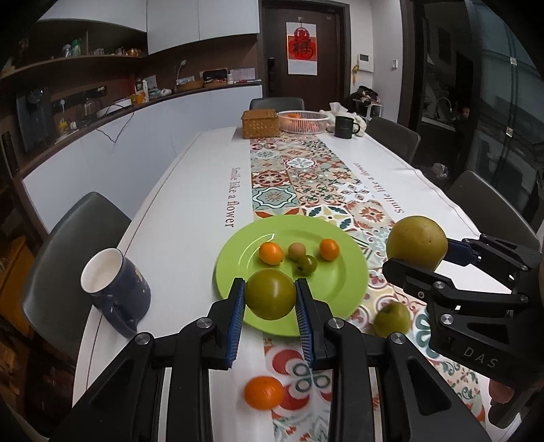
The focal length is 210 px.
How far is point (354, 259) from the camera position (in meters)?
0.297

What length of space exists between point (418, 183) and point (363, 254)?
446 mm

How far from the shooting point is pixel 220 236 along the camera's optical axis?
1.233 feet

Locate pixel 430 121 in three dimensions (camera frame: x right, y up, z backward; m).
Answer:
(1.693, 1.158, -1.477)

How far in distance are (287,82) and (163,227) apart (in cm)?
224.7

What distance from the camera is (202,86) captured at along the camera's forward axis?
5.091 ft

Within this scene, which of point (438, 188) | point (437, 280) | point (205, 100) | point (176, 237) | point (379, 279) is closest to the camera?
point (437, 280)

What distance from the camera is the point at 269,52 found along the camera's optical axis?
1.632m

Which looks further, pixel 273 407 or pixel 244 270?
pixel 244 270

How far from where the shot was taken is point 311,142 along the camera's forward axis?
77.2 cm

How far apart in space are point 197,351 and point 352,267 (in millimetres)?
271

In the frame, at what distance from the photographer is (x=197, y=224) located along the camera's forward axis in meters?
0.404

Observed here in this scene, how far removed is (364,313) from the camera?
24.6 cm

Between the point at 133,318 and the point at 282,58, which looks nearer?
the point at 133,318

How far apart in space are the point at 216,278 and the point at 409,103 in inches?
82.59

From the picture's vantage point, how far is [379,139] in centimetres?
83.0

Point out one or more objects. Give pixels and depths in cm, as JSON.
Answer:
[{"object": "green plate", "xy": [350, 292], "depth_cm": 25.5}]

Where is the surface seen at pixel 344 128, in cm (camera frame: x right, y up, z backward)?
(33.2, 45.6, -80.4)
